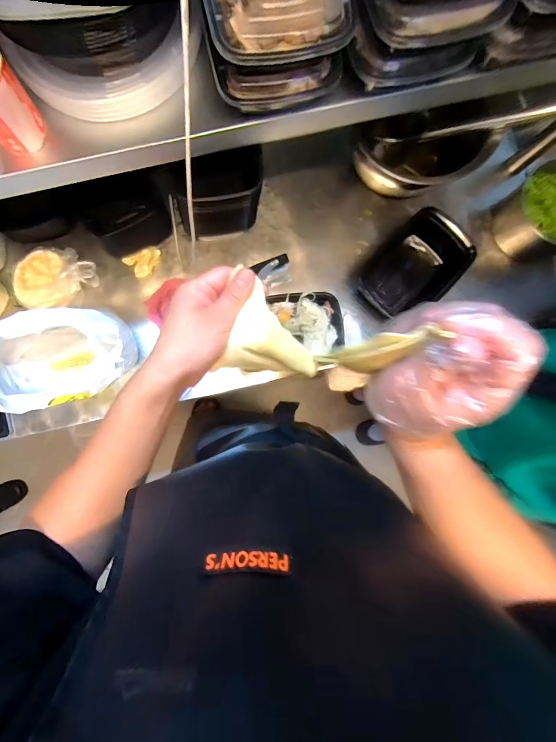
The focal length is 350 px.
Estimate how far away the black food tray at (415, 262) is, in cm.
68.3
